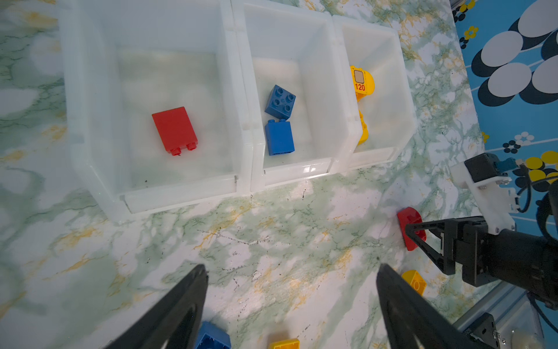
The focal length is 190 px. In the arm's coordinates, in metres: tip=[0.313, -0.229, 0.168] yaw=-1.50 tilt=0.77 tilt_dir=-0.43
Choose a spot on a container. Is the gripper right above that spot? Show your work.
Container: pixel (152, 57)
Going straight down, the gripper lands at: (234, 232)
Gap right in the image ≈ -0.100 m
Gap up in the image ≈ 0.184 m
Image right, in the arm's axes = (cos(yaw), sin(yaw)) = (cos(-1.50), sin(-1.50)) = (0.071, -0.997)
Image up, in the arm's axes = (-sin(yaw), cos(yaw)) = (0.997, 0.071)
Move = gap right × image right + gap up × image up = -0.100 × (0.071, -0.997) + 0.184 × (0.997, 0.071) = (0.176, 0.113) m
New position = tip + move = (0.313, -0.229) + (0.176, 0.113) = (0.489, -0.116) m
Length of the move = √(0.176² + 0.113²) = 0.209 m
Lined up (within 0.02 m)? 0.209 ≥ 0.02, so no
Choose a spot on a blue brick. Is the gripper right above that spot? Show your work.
Blue brick: pixel (280, 107)
Going straight down, the gripper lands at: (234, 232)
Gap right in the image ≈ 0.047 m
Gap up in the image ≈ 0.147 m
Image right, in the arm's axes = (cos(yaw), sin(yaw)) = (cos(-1.50), sin(-1.50)) = (0.071, -0.997)
Image up, in the arm's axes = (-sin(yaw), cos(yaw)) = (0.997, 0.071)
Move = gap right × image right + gap up × image up = 0.047 × (0.071, -0.997) + 0.147 × (0.997, 0.071) = (0.150, -0.036) m
New position = tip + move = (0.313, -0.229) + (0.150, -0.036) = (0.463, -0.265) m
Length of the move = √(0.150² + (-0.036)²) = 0.154 m
Lined up (within 0.02 m)? 0.154 ≥ 0.02, so no
